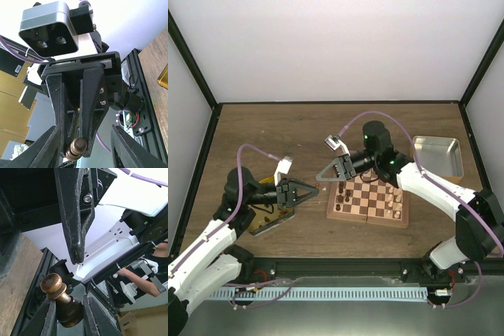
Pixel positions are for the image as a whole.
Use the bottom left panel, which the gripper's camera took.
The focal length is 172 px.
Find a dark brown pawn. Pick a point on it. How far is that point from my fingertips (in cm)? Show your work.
Where the fingertips would meet: at (70, 307), depth: about 9.5 cm
Dark brown pawn: at (63, 301), depth: about 9.1 cm
Ahead = object depth - fingertip depth = 9.1 - 9.5 = -0.4 cm
Right of the fingertips: about -0.4 cm
Down from the fingertips: about -0.5 cm
Total distance = sqrt(ahead^2 + right^2 + down^2) = sqrt((-0.4)^2 + (-0.4)^2 + (-0.5)^2) = 0.8 cm
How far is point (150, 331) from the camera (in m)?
3.030
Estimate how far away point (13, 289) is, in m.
0.481
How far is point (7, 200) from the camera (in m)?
0.128
